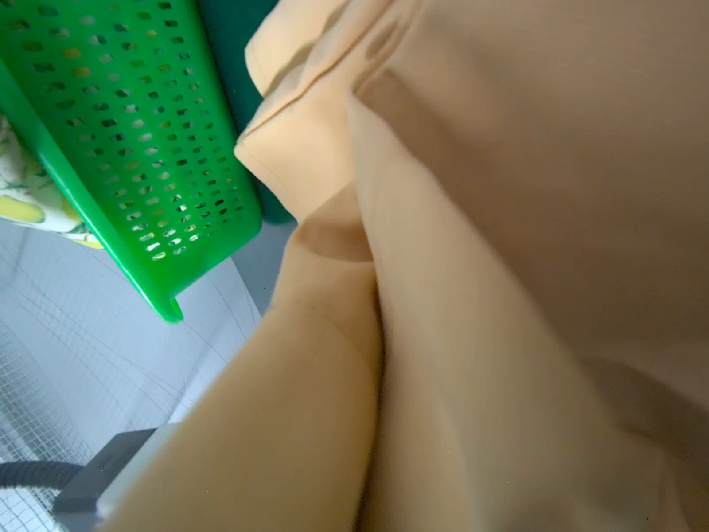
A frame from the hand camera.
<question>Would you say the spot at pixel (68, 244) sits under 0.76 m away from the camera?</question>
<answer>Yes</answer>
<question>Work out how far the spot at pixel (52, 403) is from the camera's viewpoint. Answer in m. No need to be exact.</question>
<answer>About 0.54 m</answer>
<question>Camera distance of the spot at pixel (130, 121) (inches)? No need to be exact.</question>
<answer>About 7 in</answer>
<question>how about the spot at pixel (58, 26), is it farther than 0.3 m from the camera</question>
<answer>No</answer>
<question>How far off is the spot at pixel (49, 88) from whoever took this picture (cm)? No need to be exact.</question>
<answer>About 14 cm</answer>
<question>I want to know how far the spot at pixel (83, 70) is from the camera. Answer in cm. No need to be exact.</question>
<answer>About 15 cm</answer>
